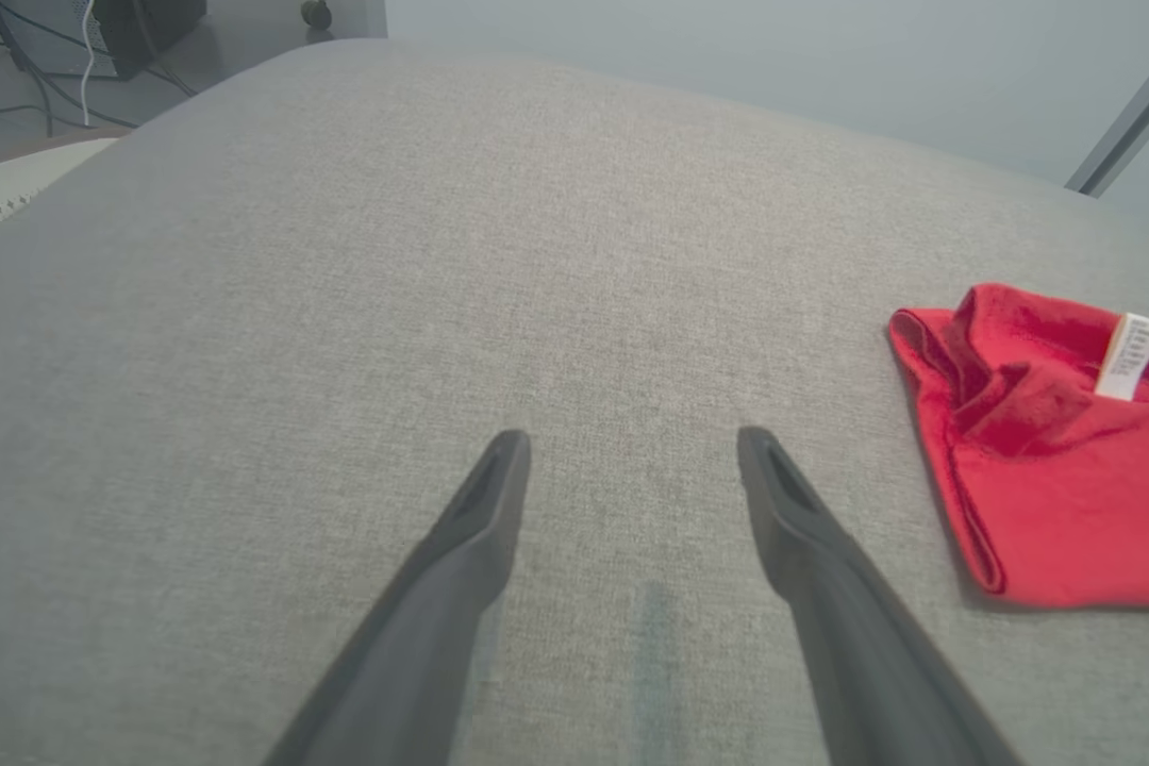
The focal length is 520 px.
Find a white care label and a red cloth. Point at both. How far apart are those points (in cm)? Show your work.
White care label: at (1136, 336), depth ≈ 18.5 cm
Red cloth: at (1127, 501), depth ≈ 18.0 cm
Offset in the image plane ≈ 6.0 cm
Depth offset = 18.5 − 18.0 = 0.5 cm
Distance = √(offset in the image plane² + depth offset²) = √(6.0² + 0.5²) = 6.0 cm
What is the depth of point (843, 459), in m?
0.177
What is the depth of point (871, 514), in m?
0.167
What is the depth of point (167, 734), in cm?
11.3
